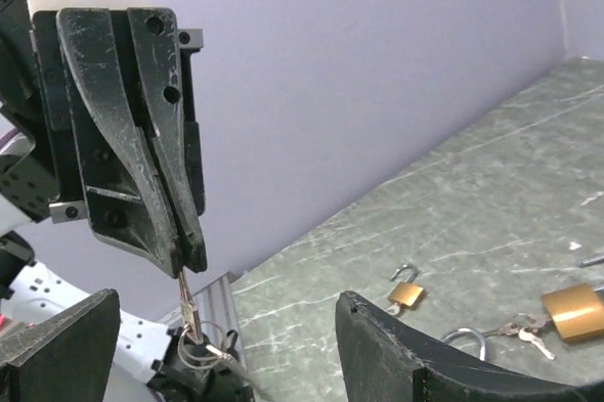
### left or right: which way should the thin key at column 525, row 335 move to be centred horizontally in the shot?
(1) left (2) right
(1)

### Would you say the brass padlock at column 583, row 319 is to the right of my fingertips?
(1) No (2) Yes
(2)

